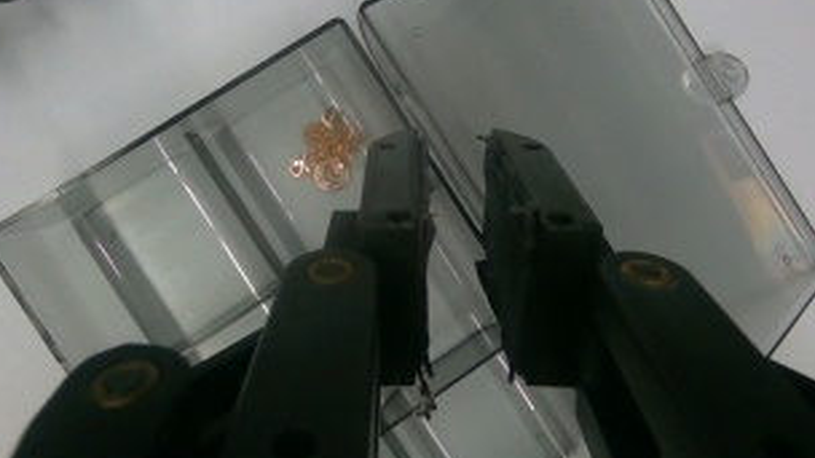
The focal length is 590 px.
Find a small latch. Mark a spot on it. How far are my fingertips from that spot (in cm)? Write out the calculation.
Where the fingertips would meet: pixel (441, 188), depth ≈ 11.2 cm
Small latch: pixel (722, 70), depth ≈ 24.0 cm
Ahead = object depth − fingertip depth = 24.0 − 11.2 = 12.8 cm
Right of the fingertips ≈ 12.7 cm
Down from the fingertips ≈ -4.1 cm
Distance = √(ahead² + right² + down²) = √(12.8² + 12.7² + (-4.1)²) = 18.5 cm
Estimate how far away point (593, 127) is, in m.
0.23
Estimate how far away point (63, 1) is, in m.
0.21
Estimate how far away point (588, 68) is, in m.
0.23
